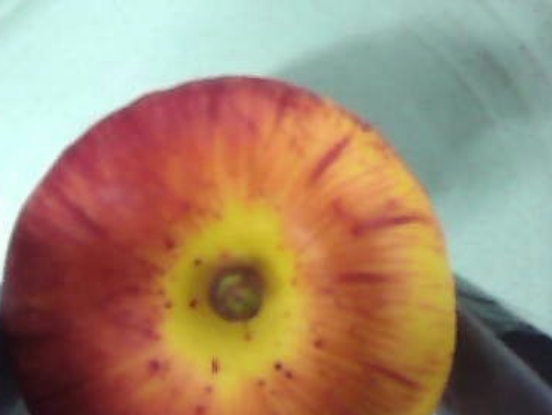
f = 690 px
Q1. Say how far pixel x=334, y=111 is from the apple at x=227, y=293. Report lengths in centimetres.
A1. 2.8 cm

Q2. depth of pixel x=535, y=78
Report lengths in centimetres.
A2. 15.7 cm

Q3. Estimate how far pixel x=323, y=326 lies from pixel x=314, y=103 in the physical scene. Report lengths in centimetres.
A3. 2.9 cm

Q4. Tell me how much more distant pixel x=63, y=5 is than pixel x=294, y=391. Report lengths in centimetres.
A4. 6.5 cm

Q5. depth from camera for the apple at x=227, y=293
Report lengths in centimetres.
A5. 8.8 cm

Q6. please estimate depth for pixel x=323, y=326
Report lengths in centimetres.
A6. 8.9 cm

